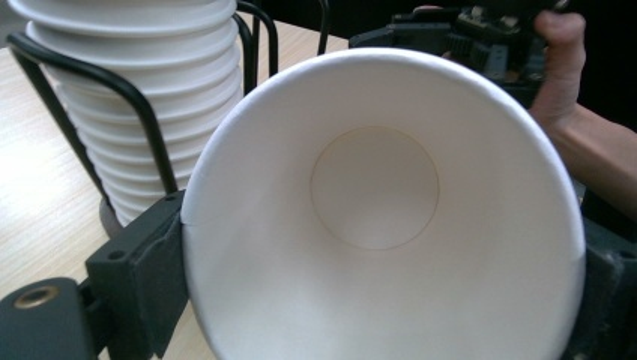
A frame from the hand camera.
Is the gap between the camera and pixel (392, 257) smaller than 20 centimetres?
Yes.
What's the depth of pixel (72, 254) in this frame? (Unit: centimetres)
20.2 centimetres.
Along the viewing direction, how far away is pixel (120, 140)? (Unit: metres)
0.149 metres.
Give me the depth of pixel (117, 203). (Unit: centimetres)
18.7 centimetres.
